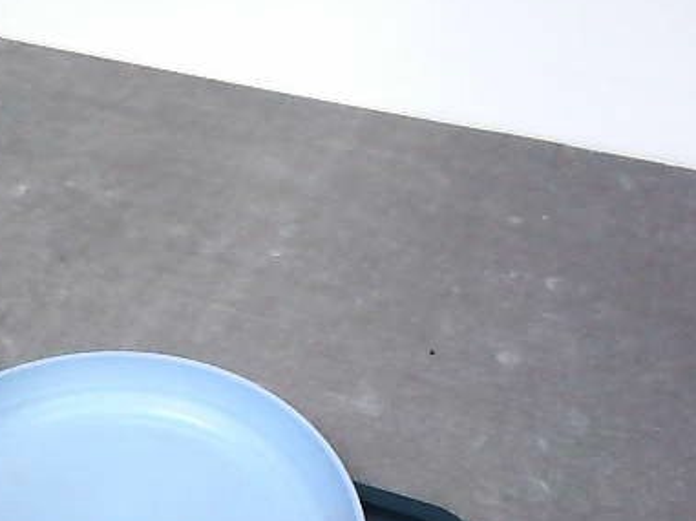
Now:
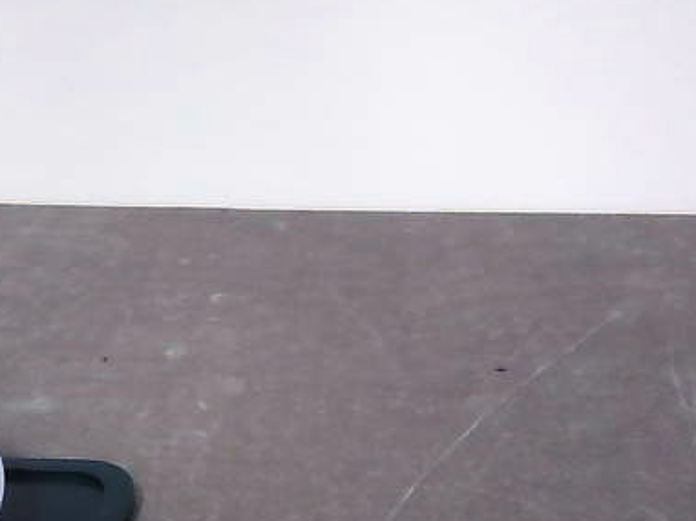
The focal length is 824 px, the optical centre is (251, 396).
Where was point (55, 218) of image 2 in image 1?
[369, 129]
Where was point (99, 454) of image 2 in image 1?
[436, 491]
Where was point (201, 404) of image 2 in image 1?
[541, 442]
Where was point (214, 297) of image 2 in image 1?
[550, 282]
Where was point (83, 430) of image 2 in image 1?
[415, 450]
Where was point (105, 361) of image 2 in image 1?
[433, 355]
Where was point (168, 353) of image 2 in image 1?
[502, 359]
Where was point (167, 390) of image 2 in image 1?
[503, 413]
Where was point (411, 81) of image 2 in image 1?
out of view
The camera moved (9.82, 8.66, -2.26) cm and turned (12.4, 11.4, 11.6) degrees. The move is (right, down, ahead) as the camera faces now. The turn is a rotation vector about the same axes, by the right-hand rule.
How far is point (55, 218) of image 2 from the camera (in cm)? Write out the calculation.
Match in image 1: (369, 129)
Lens distortion: small
With the camera's turn undone = (369, 129) rotated by (-12.4, -11.4, -11.6) degrees = (167, 315)
Parallax in x = 167 − 55 = 112 px
Pixels from centre = 167 − 251 = -84 px
Depth = (focal length × move right − pixels from centre × move ahead) ÷ parallax = (824 × 9.82 − (-84) × (-2.26)) ÷ 112 = (8091.68 − 189.84) ÷ 112 = 7901.84 ÷ 112 = 70.6 cm
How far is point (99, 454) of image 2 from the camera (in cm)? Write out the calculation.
Match in image 1: (436, 491)
Lens distortion: small
With the camera's turn undone = (436, 491) rotated by (-12.4, -11.4, -11.6) degrees = (308, 649)
Parallax in x = 308 − 99 = 209 px
Pixels from centre = 308 − 251 = 57 px
Depth = (focal length × move right − pixels from centre × move ahead) ÷ parallax = (824 × 9.82 − 57 × (-2.26)) ÷ 209 = (8091.68 − (-128.82)) ÷ 209 = 8220.5 ÷ 209 = 39.3 cm
